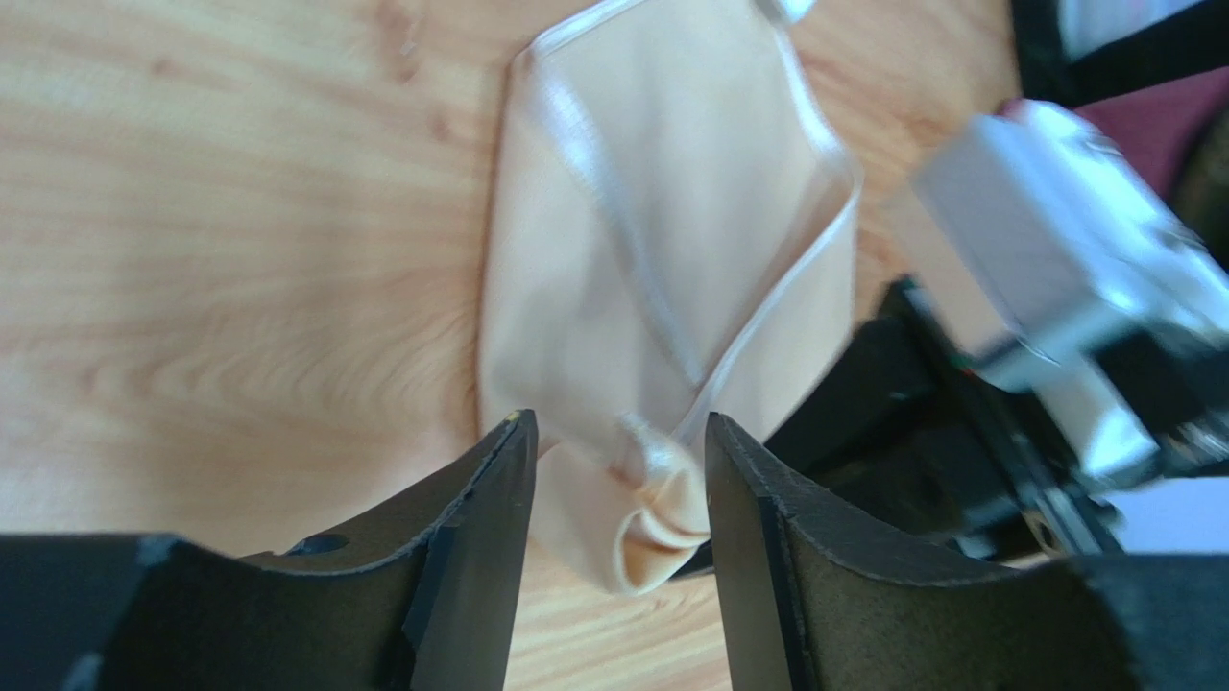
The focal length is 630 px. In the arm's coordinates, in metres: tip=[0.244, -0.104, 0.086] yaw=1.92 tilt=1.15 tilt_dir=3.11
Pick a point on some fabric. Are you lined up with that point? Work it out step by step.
Fabric: pixel (667, 294)
Going straight down, the gripper lands at: (471, 430)
Error right in the picture ≈ 0.088 m
Error up in the picture ≈ 0.060 m
Picture right, in the arm's axes = (cos(yaw), sin(yaw)) = (cos(1.92), sin(1.92)) = (-0.342, 0.940)
Picture up, in the arm's axes = (-sin(yaw), cos(yaw)) = (-0.940, -0.342)
Move = error right × picture right + error up × picture up = 0.088 × (-0.342, 0.940) + 0.060 × (-0.940, -0.342) = (-0.086, 0.062) m
Target = tip + move = (0.244, -0.104) + (-0.086, 0.062) = (0.158, -0.042) m
Length of the move = √((-0.086)² + 0.062²) = 0.106 m
Lined up (within 0.02 m)? 0.106 ≥ 0.02, so no
